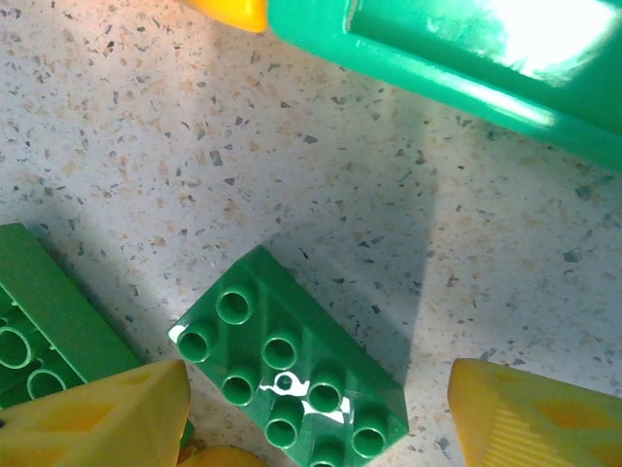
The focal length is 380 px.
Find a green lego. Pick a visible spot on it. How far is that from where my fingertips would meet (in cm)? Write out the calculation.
Where the fingertips would meet: at (318, 378), depth ≈ 9.3 cm
Green lego: at (258, 335), depth ≈ 9.8 cm
Ahead = object depth - fingertip depth = 9.8 - 9.3 = 0.5 cm
Right of the fingertips ≈ -1.5 cm
Down from the fingertips ≈ -0.9 cm
Straight-line distance = sqrt(ahead^2 + right^2 + down^2) = sqrt(0.5^2 + (-1.5)^2 + (-0.9)^2) = 1.8 cm
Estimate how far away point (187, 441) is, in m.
0.130
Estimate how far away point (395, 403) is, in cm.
10.4
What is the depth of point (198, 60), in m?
0.107
